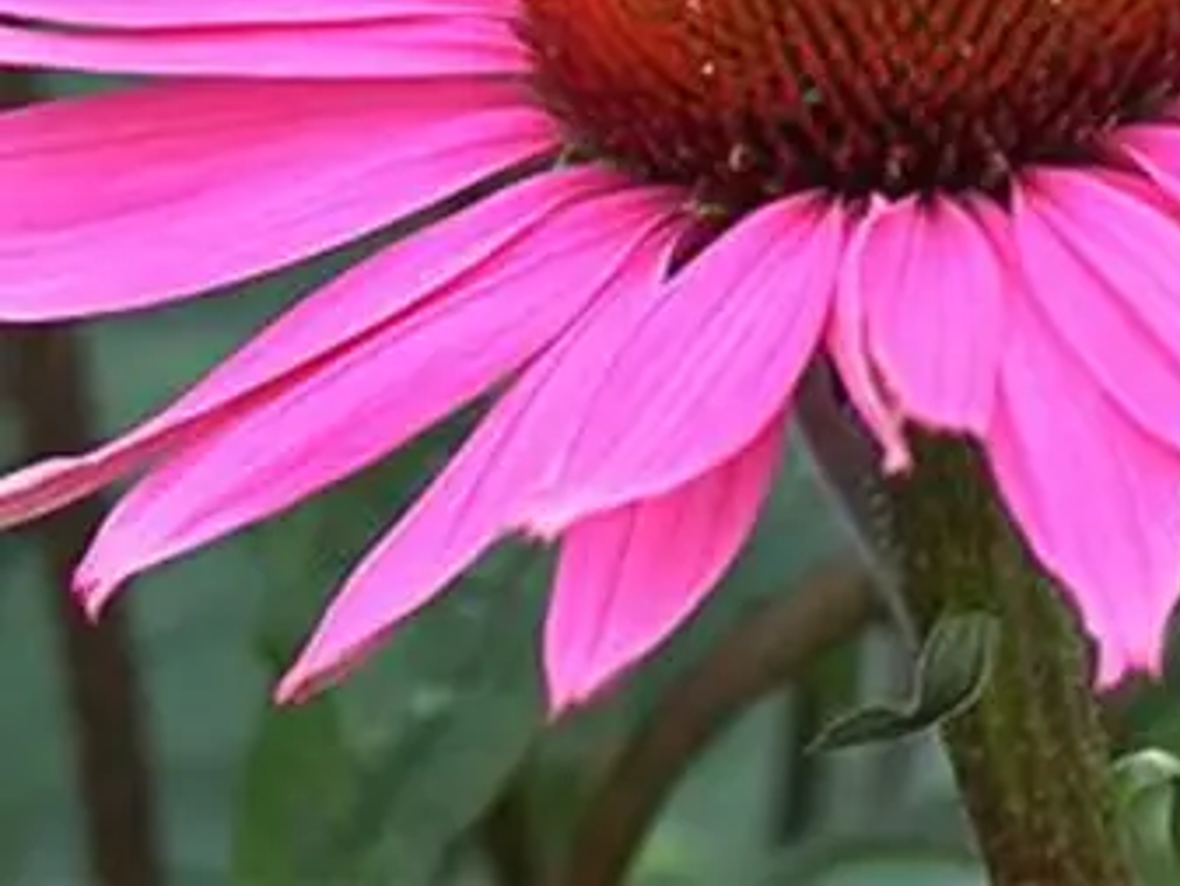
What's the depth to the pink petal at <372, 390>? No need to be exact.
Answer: 32 cm.
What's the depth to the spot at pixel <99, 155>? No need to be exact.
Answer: 33 cm.
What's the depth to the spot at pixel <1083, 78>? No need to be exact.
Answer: 33 cm.
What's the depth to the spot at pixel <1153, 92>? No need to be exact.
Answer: 33 cm.
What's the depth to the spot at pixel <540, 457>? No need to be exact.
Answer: 31 cm.
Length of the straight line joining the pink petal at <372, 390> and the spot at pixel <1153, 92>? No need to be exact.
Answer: 4 cm.
